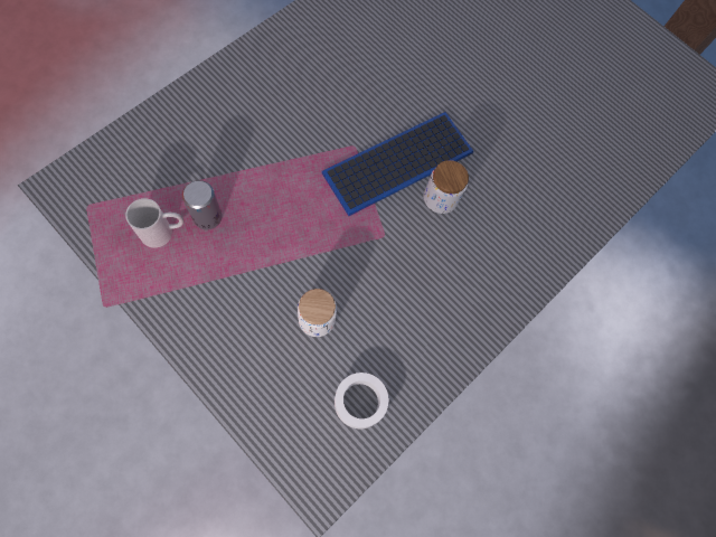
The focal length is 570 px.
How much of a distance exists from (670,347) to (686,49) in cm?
113.9

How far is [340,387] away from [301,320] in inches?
6.24

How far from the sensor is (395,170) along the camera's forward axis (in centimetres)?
137.8

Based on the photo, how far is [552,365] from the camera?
2147mm

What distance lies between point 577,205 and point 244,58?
91.6cm

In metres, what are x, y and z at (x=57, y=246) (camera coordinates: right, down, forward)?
(-1.132, -0.082, 2.158)

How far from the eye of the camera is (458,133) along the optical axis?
1422mm

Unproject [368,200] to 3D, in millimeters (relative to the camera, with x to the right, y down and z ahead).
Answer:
(25, -159, 1347)

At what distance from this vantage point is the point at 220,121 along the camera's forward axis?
1404 millimetres

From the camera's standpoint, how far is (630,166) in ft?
4.75

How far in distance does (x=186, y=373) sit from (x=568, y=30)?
133.9cm

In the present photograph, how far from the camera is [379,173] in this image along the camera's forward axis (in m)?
1.37

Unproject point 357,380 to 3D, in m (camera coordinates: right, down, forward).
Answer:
(-0.001, 0.230, 1.173)

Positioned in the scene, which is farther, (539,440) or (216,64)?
(539,440)

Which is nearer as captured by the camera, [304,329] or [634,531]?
[304,329]

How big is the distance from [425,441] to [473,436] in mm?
175

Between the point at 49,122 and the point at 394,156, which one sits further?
the point at 49,122

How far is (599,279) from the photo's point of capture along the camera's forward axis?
7.468 feet

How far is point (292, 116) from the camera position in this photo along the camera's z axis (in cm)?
142.3

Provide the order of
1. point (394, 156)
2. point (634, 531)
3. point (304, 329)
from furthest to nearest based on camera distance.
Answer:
point (634, 531) > point (394, 156) > point (304, 329)

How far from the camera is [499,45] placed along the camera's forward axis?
1543mm

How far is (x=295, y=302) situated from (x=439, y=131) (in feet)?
1.83

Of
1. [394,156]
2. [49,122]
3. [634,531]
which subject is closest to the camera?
[394,156]
